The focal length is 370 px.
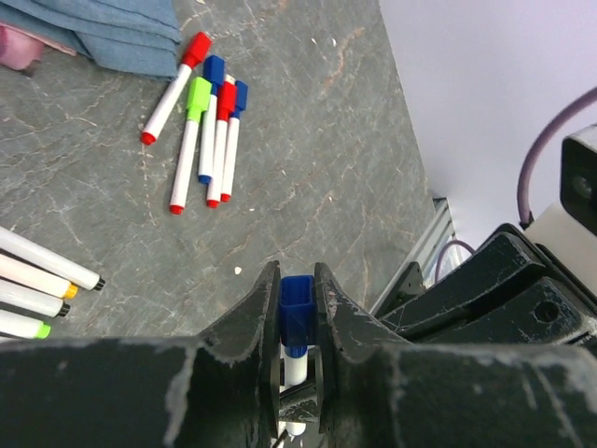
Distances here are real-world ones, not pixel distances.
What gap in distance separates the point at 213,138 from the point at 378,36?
0.406 m

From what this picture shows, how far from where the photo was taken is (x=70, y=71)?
0.216 m

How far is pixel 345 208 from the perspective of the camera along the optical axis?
0.439 meters

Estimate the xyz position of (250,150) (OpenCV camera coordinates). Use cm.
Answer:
(-4.8, -6.5, 32.5)

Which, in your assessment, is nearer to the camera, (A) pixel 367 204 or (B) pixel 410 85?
(A) pixel 367 204

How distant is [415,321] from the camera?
15.7 centimetres

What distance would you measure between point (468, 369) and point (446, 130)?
0.684 m

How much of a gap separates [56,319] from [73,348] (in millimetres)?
203

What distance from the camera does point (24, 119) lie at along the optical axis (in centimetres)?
19.6

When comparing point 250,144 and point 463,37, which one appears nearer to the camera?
point 250,144

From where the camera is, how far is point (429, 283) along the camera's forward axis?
613mm

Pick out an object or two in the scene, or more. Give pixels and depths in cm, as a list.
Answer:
- table (326,187): 41.3 cm
- blue cap (297,315): 12.0 cm

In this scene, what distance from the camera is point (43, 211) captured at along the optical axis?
7.79 inches

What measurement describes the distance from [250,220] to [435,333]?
20.0 cm

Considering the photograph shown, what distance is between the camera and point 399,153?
0.579 meters

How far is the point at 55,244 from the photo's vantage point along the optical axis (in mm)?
201

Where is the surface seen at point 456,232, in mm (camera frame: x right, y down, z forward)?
(314, 19, 749)

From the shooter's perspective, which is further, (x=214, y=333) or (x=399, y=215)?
(x=399, y=215)
